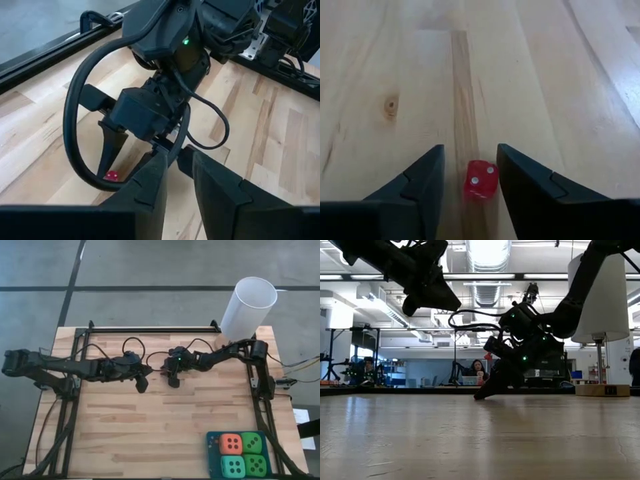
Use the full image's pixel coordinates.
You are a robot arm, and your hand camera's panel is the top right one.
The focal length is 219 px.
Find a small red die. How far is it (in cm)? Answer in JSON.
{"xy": [480, 180], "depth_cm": 9.2}
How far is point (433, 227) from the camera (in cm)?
7.9
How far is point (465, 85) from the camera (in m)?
0.120
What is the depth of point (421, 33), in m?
0.138
